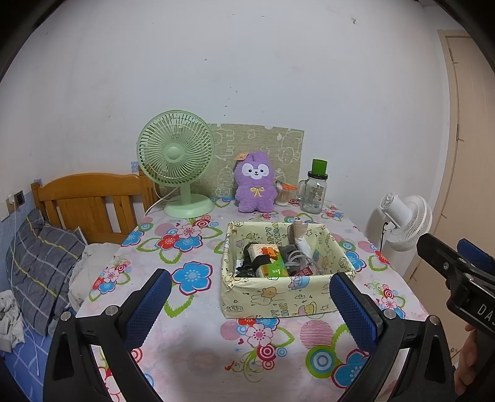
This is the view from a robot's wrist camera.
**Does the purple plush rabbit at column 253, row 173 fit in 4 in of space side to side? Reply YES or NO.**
NO

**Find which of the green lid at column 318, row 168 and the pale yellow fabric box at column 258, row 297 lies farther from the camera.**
I think the green lid.

